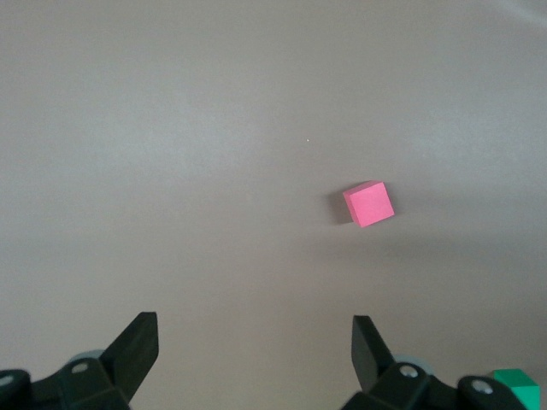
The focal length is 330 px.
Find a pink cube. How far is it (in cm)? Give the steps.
Pixel: (367, 200)
Endpoints: (350, 210), (387, 196)
Span in the image = sqrt((387 - 350)^2 + (210 - 196)^2) = 40 px
Actual span ≈ 6.5 cm
Distance = focal length * actual span / span in the image = 330 * 6.5 / 40 = 53.6 cm
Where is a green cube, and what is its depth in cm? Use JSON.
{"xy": [515, 379], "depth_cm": 61.4}
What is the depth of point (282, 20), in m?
0.567
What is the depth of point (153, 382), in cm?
66.4
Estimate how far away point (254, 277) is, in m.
0.629
